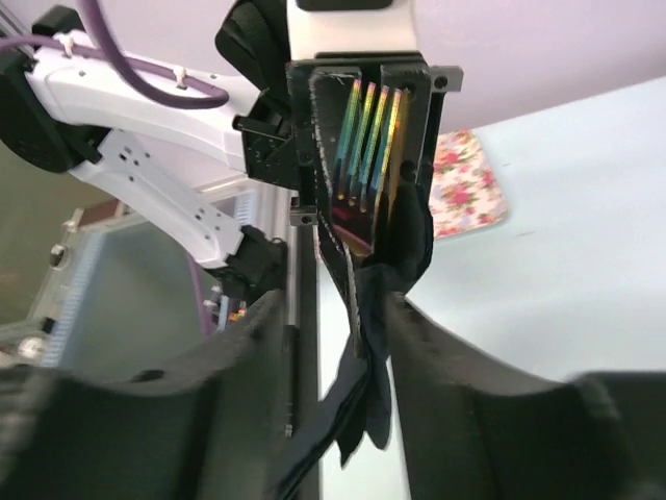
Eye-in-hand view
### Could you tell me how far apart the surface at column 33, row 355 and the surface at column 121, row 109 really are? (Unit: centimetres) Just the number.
65.1

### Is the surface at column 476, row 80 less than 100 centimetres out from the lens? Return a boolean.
True

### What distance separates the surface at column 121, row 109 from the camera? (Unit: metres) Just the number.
0.324

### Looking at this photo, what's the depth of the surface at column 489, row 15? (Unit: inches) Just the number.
24.2

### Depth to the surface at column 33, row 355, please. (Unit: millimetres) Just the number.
746

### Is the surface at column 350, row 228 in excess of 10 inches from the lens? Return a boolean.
False

